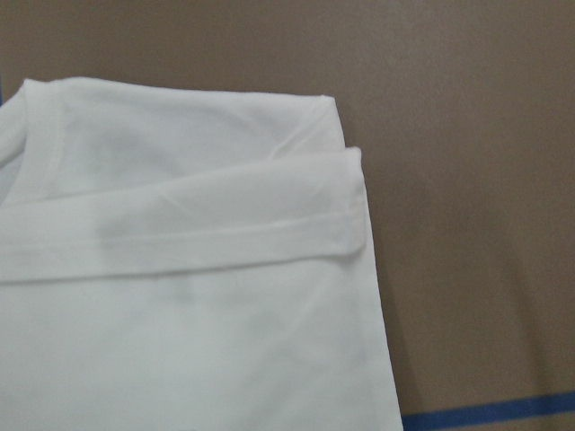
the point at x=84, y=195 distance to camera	266 millimeters
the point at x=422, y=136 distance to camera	237 millimeters
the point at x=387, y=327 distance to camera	227 millimeters
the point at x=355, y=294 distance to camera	230 millimeters
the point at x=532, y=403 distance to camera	211 millimeters
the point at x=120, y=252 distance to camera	256 millimeters
